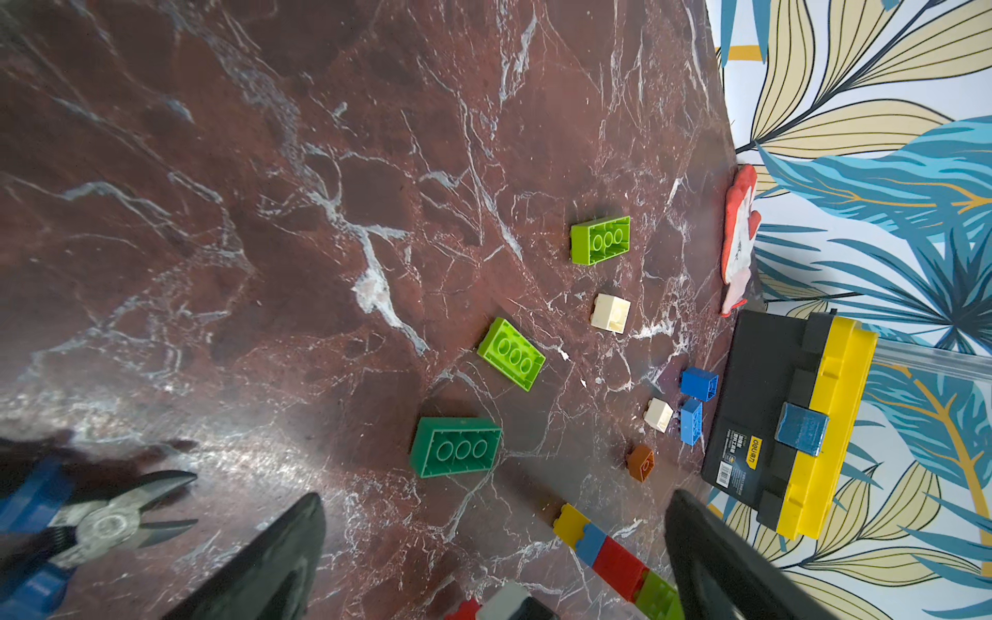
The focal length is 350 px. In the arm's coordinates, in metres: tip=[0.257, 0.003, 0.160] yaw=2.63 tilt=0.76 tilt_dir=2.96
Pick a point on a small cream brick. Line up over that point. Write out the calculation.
Small cream brick: at (611, 308)
Spot straight below the gripper: (328, 355)
Offset right in the image ≈ 0.250 m
Offset up in the image ≈ -0.011 m, after correcting for the viewing angle (in raw pixels, the point is above the landing spot)
Image right, in the arm's axes = (cos(yaw), sin(yaw)) = (cos(2.63), sin(2.63)) = (-0.872, 0.490)
Image up, in the arm's axes = (-sin(yaw), cos(yaw)) = (-0.490, -0.872)
Move = offset right × image right + offset up × image up = 0.250 × (-0.872, 0.490) + (-0.011) × (-0.490, -0.872) = (-0.213, 0.132) m
Target = tip + move = (0.257, 0.003) + (-0.213, 0.132) = (0.044, 0.135) m
Distance to move = √((-0.213)² + 0.132²) = 0.251 m
Lined up to begin with (within 0.02 m)? 0.251 ≥ 0.02, so no
